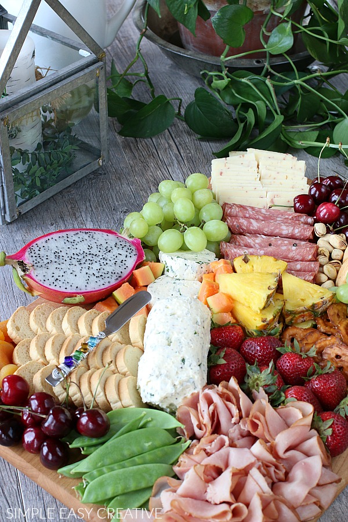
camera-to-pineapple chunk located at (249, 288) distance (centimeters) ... 85
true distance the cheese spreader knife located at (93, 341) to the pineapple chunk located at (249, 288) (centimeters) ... 16
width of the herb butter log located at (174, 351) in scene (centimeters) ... 6
